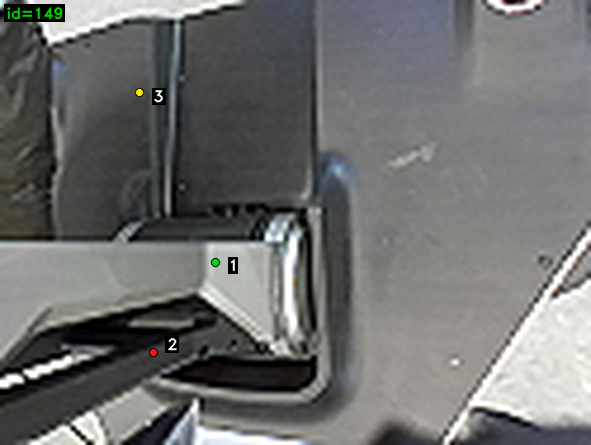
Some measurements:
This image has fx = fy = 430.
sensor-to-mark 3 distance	479 mm
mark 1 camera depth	277 mm
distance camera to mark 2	223 mm
